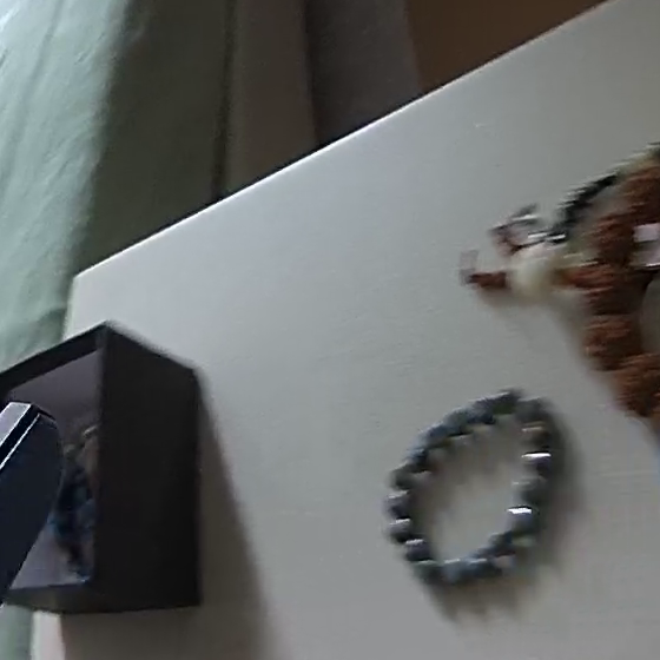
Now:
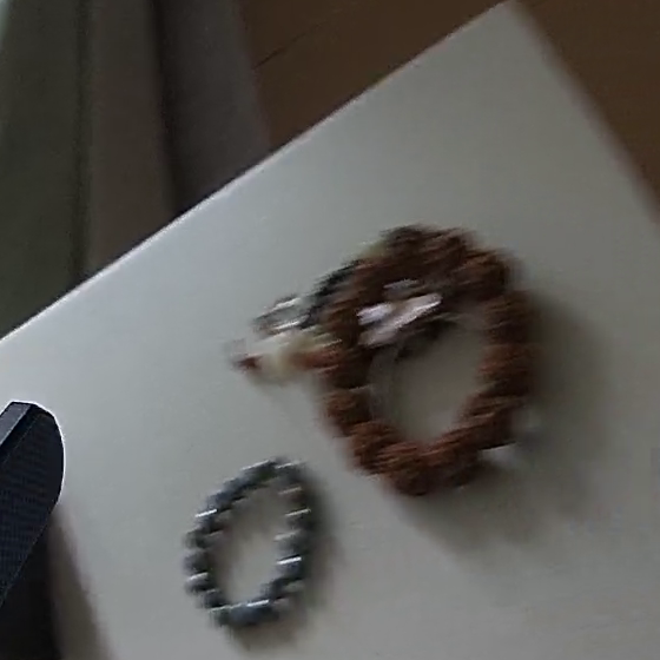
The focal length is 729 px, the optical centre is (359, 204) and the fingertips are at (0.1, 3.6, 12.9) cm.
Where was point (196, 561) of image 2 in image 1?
[398, 505]
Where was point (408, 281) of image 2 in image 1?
out of view
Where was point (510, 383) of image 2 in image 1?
out of view
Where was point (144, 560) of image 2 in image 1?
[328, 499]
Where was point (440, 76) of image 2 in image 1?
out of view
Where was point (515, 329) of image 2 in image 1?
out of view
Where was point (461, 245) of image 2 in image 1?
out of view
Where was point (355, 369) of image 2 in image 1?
[629, 293]
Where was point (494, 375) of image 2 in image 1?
out of view
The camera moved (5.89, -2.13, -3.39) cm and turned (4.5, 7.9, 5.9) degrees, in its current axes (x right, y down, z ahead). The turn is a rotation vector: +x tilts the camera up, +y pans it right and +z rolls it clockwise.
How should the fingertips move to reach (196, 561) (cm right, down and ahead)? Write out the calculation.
Same point in image 1: (398, 505)
Lens distortion: too large to triangulate
Estimated depth ≈ 26.2 cm
Right of the camera ≈ -6.6 cm
Down from the camera ≈ 14.3 cm
Offset = (right, down, depth) - fingertips = (-6.6, 14.3, 26.2) - (0.1, 3.6, 12.9) = (-6.7, 10.7, 13.3) cm
Between the fingers? no
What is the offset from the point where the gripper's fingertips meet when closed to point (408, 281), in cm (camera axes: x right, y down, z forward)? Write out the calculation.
Same point in image 1: out of view, so can't triangulate
Estimated depth ≈ 26.0 cm
Right of the camera = (x - centre x) × depth / focal length = (408 - 359) × 26.0 / 729 = 1.7 cm
Down from the camera = (y - centre y) × depth / focal length = (281 - 204) × 26.0 / 729 = 2.7 cm
Offset = (right, down, depth) - fingertips = (1.7, 2.7, 26.0) - (0.1, 3.6, 12.9) = (1.6, -0.9, 13.1) cm
Between the fingers? no
